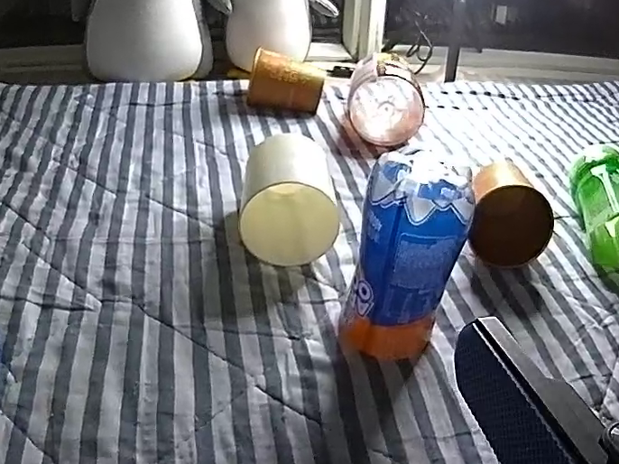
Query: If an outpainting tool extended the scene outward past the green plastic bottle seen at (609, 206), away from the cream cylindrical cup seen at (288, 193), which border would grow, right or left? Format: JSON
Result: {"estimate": "right"}
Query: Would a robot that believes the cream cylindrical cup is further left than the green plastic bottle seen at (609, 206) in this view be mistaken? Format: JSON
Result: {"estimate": "no"}
